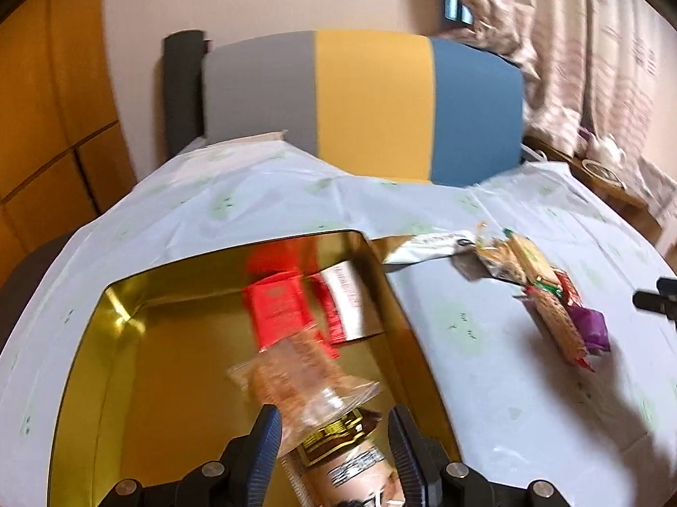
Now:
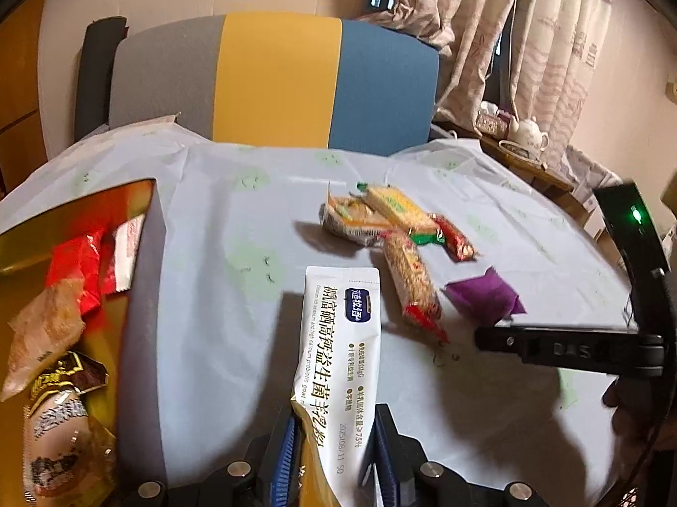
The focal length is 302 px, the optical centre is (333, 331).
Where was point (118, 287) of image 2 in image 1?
[349, 336]
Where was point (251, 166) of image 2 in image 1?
[407, 209]
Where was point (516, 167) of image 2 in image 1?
[599, 187]
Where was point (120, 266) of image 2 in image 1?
[347, 317]
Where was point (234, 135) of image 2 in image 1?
[341, 156]
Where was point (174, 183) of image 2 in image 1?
[343, 223]
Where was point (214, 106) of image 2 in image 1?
[319, 125]
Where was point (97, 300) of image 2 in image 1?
[328, 349]
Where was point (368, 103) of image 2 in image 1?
[464, 125]
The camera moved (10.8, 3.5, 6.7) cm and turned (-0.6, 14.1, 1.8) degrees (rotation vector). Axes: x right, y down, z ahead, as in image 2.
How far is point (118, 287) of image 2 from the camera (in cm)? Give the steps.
In image 1: (349, 336)
Lens distortion: too large to triangulate
Depth ≈ 17.7 cm
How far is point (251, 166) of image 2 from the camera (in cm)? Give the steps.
In image 1: (407, 209)
Lens distortion: too large to triangulate
Depth ≈ 33.8 cm
